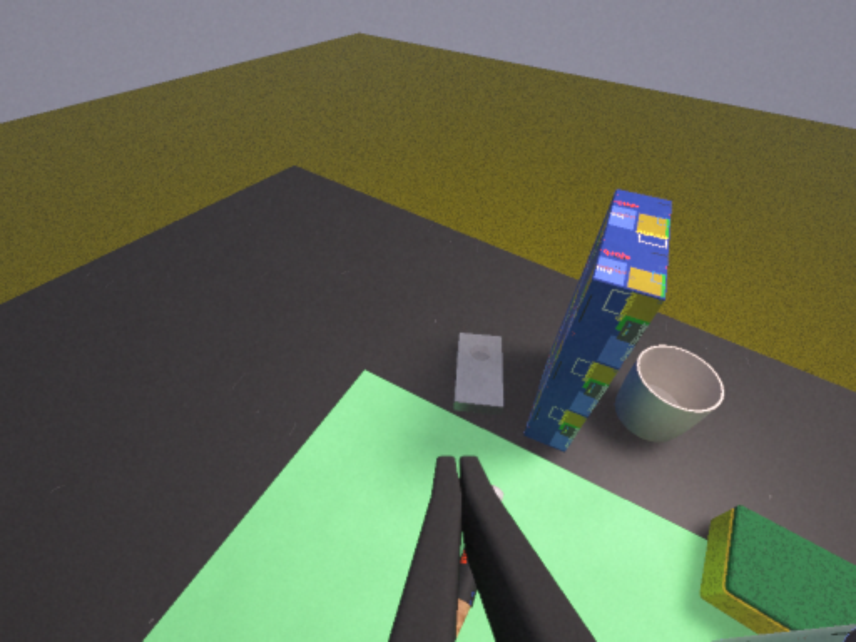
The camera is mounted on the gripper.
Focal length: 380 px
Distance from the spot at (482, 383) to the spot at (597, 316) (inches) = 6 inches
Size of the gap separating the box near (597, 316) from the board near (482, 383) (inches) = 1 inch
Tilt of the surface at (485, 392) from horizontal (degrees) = 0°
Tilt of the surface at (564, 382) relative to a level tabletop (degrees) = 90°
